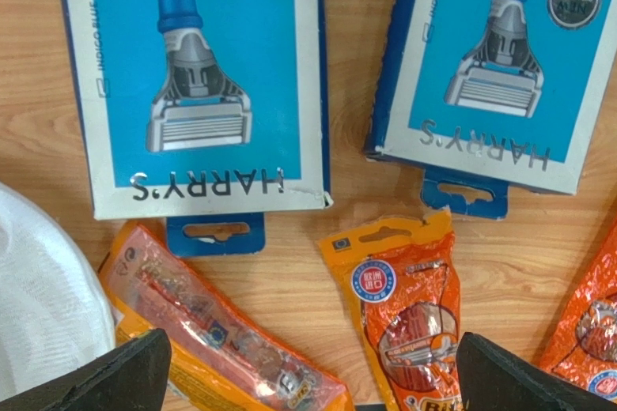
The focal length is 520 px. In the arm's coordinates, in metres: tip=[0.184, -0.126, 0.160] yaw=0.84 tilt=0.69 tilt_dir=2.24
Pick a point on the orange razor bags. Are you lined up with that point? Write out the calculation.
Orange razor bags: pixel (219, 346)
Where the gripper would land if lowered vertically: (279, 259)
Offset right in the picture ≈ -0.033 m
Offset up in the picture ≈ -0.042 m
Picture right, in the arm's axes = (cos(yaw), sin(yaw)) = (cos(0.84), sin(0.84)) = (0.667, 0.745)
Picture up, in the arm's axes = (-sin(yaw), cos(yaw)) = (-0.745, 0.667)
Move = offset right · picture right + offset up · picture up = -0.033 · (0.667, 0.745) + (-0.042) · (-0.745, 0.667) = (0.009, -0.053) m
Target = tip + move = (0.184, -0.126) + (0.009, -0.053) = (0.193, -0.179) m
Distance to move = √(0.009² + (-0.053)²) = 0.054 m
Lined up (within 0.02 m)? 0.054 ≥ 0.02, so no
